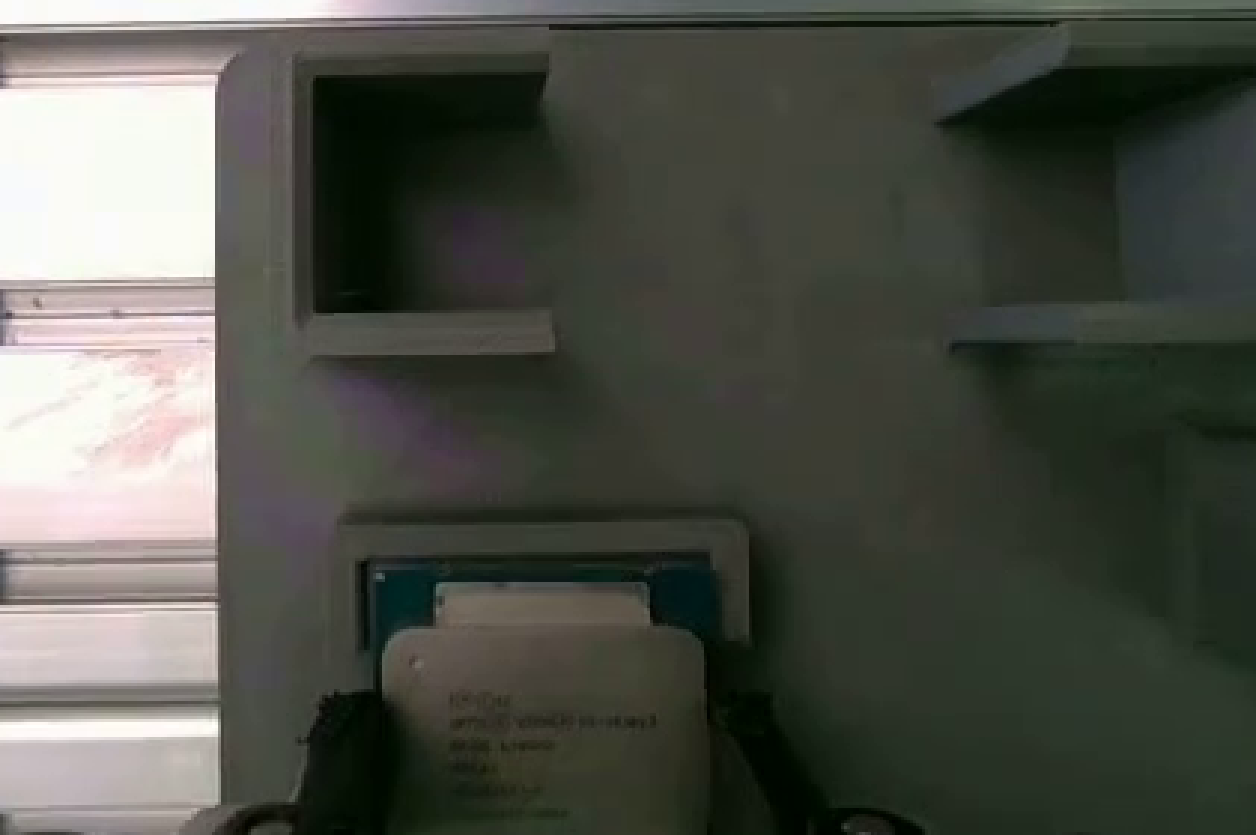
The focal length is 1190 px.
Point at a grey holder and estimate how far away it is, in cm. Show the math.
Position in the image: (1215, 111)
Edge pixels: (1137, 23), (1148, 345)
Size in the image = √((1148 - 1137)² + (345 - 23)²) = 322 px
Physical size ≈ 3.9 cm
Distance = focal length × physical size / size in the image = 1190 × 3.9 / 322 = 14.4 cm
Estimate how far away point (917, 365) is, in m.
0.175
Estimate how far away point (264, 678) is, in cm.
17.2
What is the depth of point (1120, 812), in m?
0.173
